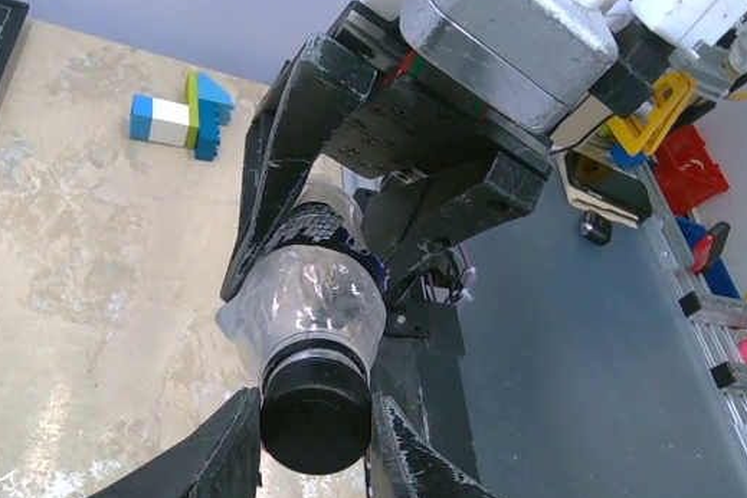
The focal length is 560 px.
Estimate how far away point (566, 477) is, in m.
0.560
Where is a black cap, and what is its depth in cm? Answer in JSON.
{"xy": [315, 413], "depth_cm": 13.9}
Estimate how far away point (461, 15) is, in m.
0.110
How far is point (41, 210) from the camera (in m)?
0.510
